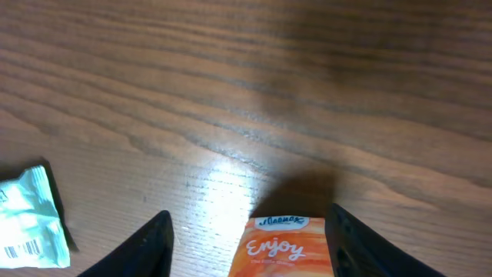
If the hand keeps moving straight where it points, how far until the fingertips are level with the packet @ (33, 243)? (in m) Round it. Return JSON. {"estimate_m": 0.07}
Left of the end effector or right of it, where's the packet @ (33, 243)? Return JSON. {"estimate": "left"}
